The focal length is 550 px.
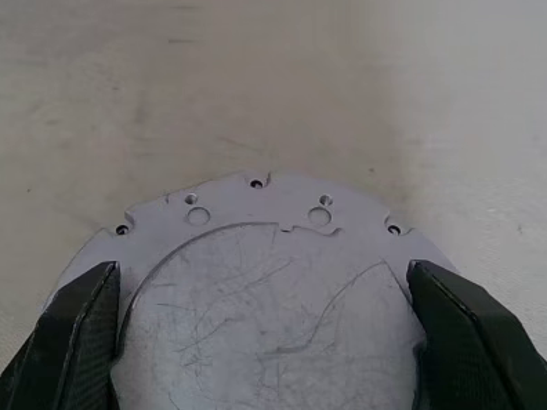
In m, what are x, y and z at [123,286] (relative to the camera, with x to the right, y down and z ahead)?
(-0.029, 0.016, 0.102)

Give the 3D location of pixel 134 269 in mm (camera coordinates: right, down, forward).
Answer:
(-27, 13, 104)

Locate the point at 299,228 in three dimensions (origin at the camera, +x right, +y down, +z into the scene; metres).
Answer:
(0.005, 0.005, 0.113)

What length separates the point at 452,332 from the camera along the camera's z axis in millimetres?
90

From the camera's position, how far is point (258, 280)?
10.4cm

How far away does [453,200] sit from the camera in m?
0.166

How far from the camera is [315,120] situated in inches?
7.13

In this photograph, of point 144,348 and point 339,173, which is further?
point 339,173

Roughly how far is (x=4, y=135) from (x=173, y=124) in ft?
0.174

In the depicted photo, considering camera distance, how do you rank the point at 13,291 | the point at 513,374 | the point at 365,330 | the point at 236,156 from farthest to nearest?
the point at 236,156
the point at 13,291
the point at 365,330
the point at 513,374

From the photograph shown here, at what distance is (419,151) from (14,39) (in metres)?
0.148

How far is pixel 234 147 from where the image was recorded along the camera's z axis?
0.170 m

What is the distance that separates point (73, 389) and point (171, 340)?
0.089 feet

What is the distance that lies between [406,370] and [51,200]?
0.341 ft

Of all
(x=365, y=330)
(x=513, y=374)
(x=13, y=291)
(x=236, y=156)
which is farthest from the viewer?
(x=236, y=156)

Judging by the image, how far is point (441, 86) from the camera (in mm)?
199

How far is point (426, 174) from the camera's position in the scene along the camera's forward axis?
17.1 cm

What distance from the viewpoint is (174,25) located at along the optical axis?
0.673 ft

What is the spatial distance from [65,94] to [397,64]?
0.119 m

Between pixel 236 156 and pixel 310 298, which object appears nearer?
pixel 310 298

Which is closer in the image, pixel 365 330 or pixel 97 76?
pixel 365 330

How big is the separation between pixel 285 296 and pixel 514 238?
3.40 inches

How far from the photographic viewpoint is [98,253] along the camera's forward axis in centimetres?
10.8
